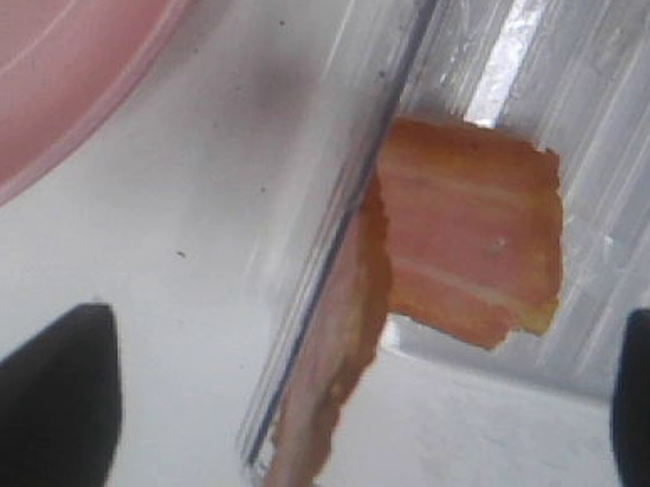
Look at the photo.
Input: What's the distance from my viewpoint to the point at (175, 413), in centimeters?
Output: 20.6 cm
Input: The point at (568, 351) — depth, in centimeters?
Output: 20.9 cm
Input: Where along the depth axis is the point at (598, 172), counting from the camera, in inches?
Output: 7.4 in
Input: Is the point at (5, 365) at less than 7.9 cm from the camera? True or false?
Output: false
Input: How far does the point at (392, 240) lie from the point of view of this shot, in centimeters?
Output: 18.3 cm
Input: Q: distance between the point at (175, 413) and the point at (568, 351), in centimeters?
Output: 9.6 cm
